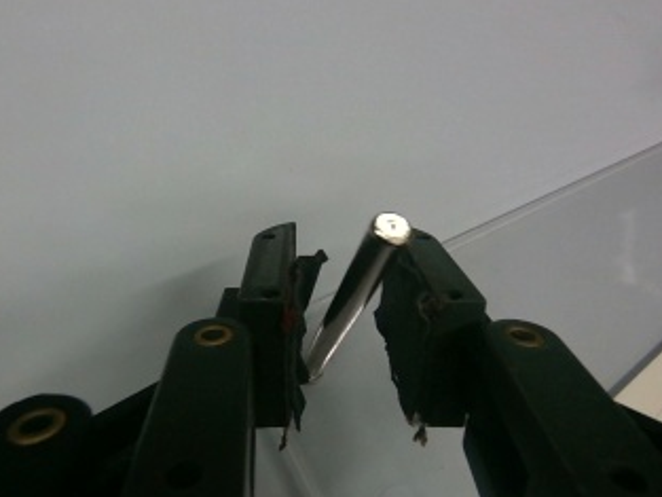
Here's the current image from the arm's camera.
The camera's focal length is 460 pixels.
Q: What's the distance to the spot at (142, 235) from the camera position, in centimetres? A rough figure will do.
A: 13
Q: How much is the distance from the spot at (142, 235) to the spot at (487, 123), in centimetres? A rough figure will do.
A: 14
Q: Which one is deeper in the image, the spot at (121, 111) or the spot at (487, 123)?
A: spot at (487, 123)
Q: Can you tell how far the spot at (343, 242) is from the camera, in centimetres? A rough figure will do.
A: 15
